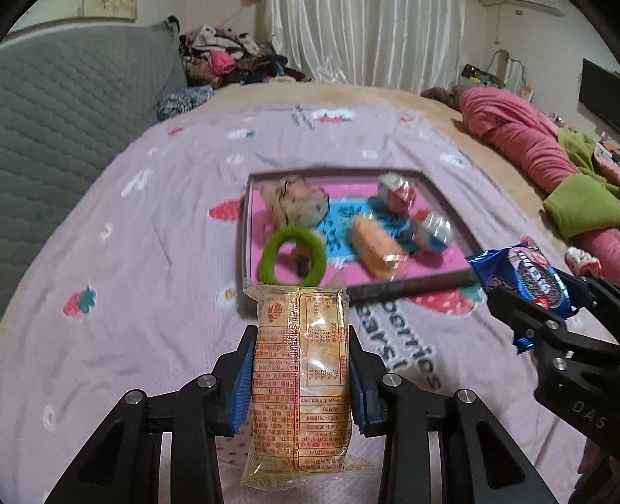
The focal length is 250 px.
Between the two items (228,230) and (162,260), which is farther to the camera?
(228,230)

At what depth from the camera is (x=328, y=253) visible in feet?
1.003

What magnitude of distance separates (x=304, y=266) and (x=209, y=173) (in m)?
0.277

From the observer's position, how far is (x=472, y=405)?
0.057 meters

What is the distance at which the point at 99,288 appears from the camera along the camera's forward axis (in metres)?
0.237

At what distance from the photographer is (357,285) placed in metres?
0.243

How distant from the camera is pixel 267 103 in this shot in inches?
33.22

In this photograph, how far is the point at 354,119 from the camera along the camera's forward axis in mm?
674

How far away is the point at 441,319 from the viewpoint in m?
0.244

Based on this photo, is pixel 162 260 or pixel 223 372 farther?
pixel 162 260

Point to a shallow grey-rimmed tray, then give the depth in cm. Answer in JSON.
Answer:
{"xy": [244, 240], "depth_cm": 28.3}

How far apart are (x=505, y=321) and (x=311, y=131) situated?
1.902 feet

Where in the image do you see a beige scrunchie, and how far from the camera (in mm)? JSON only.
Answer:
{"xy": [297, 200], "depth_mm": 318}

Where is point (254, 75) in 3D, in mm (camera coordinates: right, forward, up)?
(-365, 1395, 1224)

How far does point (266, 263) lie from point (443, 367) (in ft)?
0.700

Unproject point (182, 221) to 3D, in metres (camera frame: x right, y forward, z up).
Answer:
(-0.187, 0.338, 0.048)

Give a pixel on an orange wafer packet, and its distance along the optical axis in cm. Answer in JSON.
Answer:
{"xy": [302, 387], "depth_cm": 8.5}

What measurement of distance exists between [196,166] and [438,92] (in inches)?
65.34

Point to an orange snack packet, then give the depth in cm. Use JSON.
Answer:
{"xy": [377, 247], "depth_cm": 27.8}

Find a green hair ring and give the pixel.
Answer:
(293, 255)

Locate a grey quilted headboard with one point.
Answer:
[61,122]

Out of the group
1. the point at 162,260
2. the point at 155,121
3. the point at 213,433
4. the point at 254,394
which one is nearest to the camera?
the point at 213,433

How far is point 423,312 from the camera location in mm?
252
